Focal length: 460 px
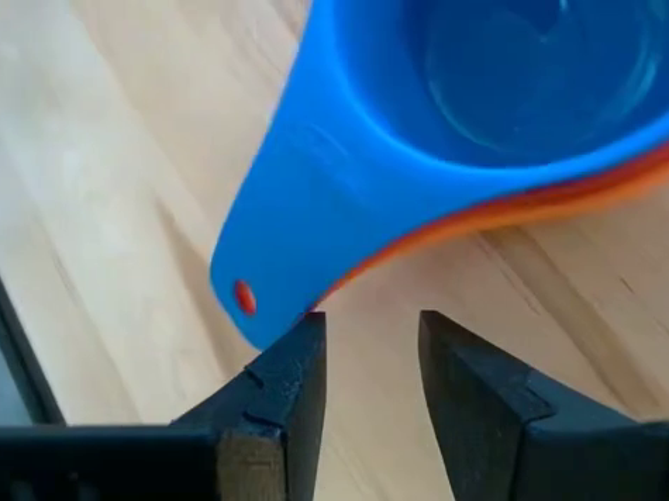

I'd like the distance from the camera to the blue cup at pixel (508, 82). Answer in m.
0.125 m

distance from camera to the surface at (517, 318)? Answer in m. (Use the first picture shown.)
0.131 m

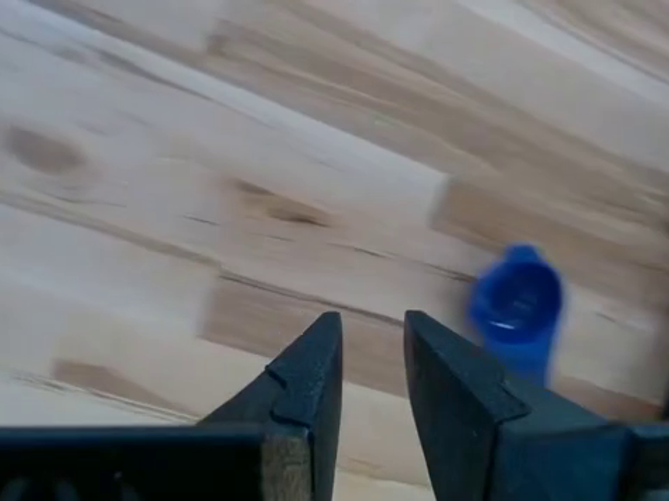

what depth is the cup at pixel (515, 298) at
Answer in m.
0.262 m

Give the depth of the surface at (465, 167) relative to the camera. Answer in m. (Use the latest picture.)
0.262 m

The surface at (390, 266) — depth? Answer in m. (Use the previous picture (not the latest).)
0.149 m

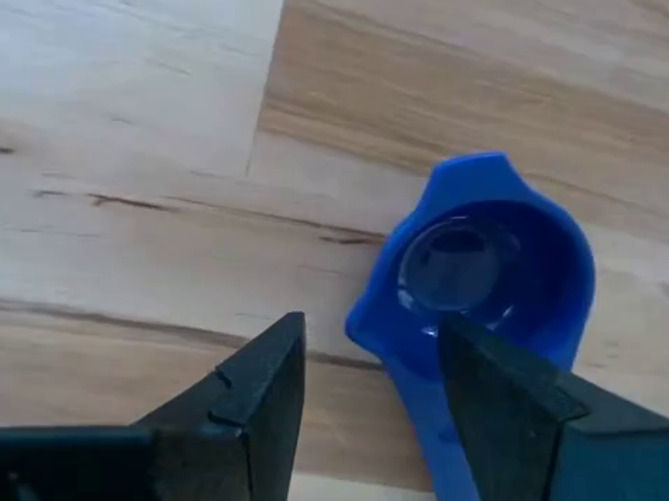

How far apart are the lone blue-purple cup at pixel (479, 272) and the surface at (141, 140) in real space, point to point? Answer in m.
0.093 m

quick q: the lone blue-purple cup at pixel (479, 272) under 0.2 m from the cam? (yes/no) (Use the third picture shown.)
yes

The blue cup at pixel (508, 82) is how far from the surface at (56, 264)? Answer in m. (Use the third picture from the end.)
0.225 m

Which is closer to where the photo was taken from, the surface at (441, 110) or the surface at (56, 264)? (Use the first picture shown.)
the surface at (441, 110)

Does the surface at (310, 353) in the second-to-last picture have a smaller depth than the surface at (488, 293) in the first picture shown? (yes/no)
yes

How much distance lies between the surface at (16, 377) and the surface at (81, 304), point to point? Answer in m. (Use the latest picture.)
0.031 m

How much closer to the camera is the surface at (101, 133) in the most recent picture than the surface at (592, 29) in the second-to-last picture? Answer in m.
0.154 m

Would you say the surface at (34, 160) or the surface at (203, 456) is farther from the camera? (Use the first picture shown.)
the surface at (34, 160)

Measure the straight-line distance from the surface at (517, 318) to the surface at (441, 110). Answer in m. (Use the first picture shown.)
0.065 m

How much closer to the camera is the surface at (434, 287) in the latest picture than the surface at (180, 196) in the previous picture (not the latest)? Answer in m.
0.114 m

